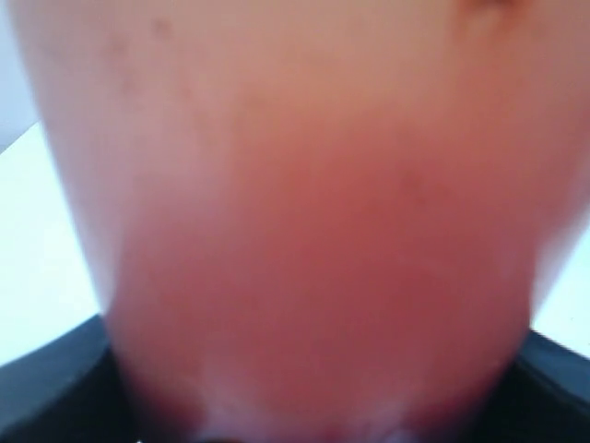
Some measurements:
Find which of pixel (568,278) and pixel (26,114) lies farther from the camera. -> Pixel (26,114)
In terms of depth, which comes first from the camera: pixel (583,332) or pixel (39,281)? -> Pixel (583,332)
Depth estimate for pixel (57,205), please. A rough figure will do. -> 17 inches
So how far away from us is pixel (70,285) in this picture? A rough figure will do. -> 14 inches
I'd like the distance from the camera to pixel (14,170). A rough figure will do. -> 19 inches
